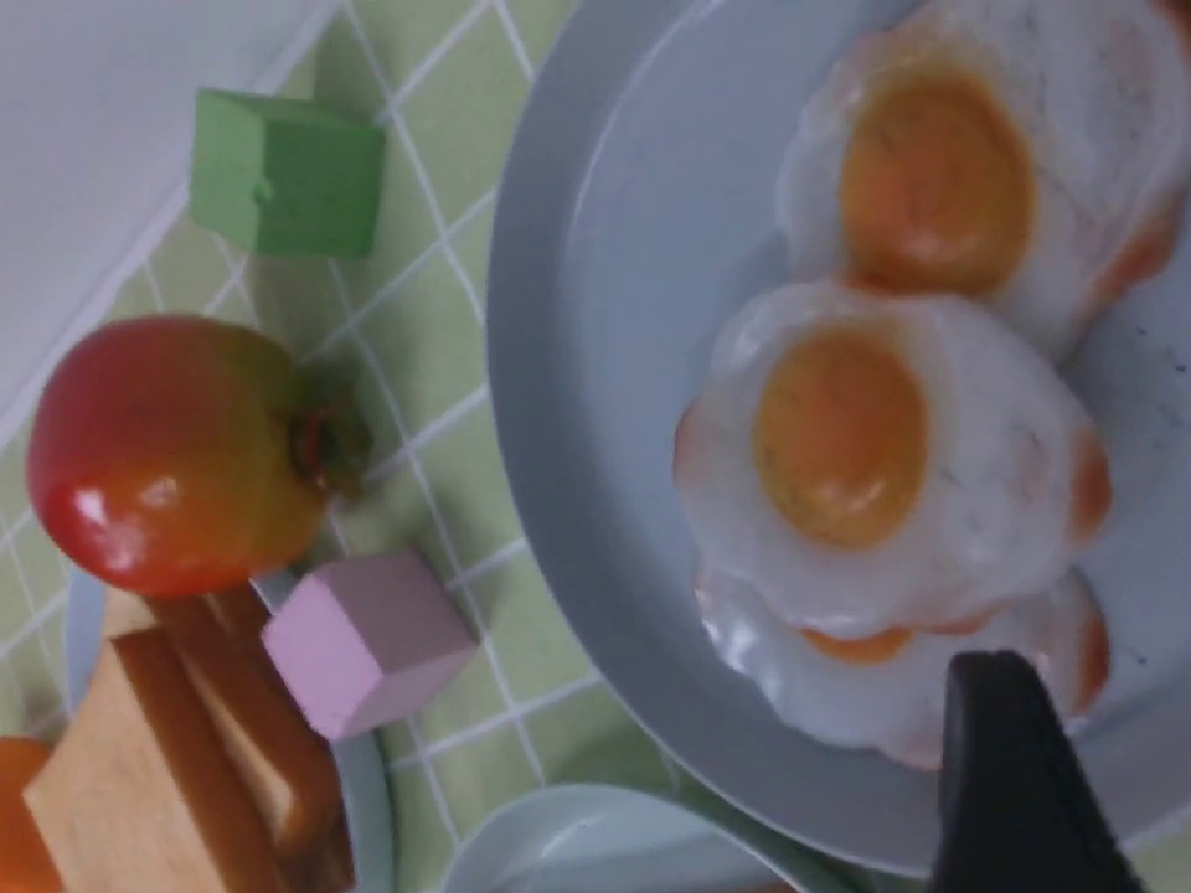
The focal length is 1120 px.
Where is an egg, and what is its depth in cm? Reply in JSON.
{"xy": [1005, 134], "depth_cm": 19.4}
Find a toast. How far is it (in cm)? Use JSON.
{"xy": [150, 826], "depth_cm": 34.1}
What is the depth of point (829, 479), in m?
0.209
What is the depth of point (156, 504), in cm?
28.2
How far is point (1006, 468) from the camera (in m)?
0.188
